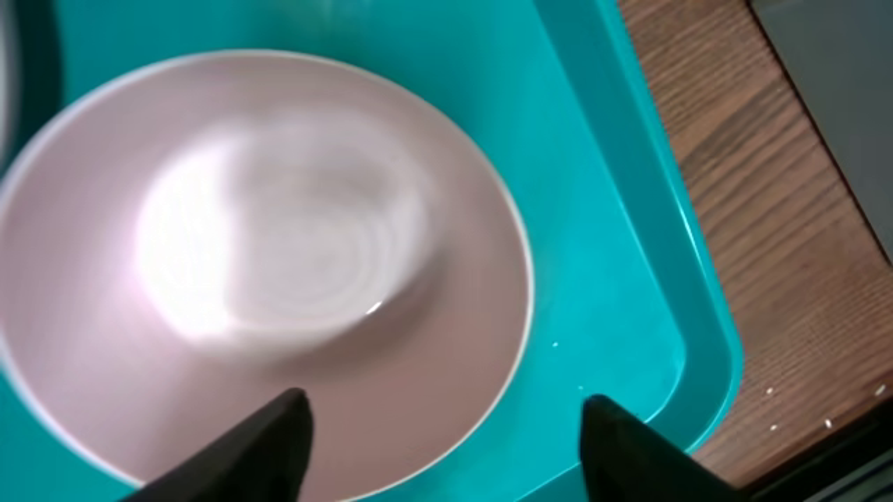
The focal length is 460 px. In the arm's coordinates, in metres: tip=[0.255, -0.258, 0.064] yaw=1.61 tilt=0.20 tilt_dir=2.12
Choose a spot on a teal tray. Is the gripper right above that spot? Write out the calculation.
Teal tray: at (522, 64)
Spot straight below the gripper: (415, 298)
Offset right in the image ≈ 0.036 m
Offset up in the image ≈ 0.070 m
Image right, in the arm's axes = (cos(yaw), sin(yaw)) = (cos(1.61), sin(1.61)) = (-0.039, 0.999)
Image up, in the arm's axes = (-sin(yaw), cos(yaw)) = (-0.999, -0.039)
Move = offset right · image right + offset up · image up = 0.036 · (-0.039, 0.999) + 0.070 · (-0.999, -0.039) = (-0.071, 0.033) m
Target = tip + move = (0.255, -0.258) + (-0.071, 0.033) = (0.184, -0.225) m
Distance to move = √((-0.071)² + 0.033²) = 0.078 m
Lined up (within 0.02 m)? 0.078 ≥ 0.02, so no
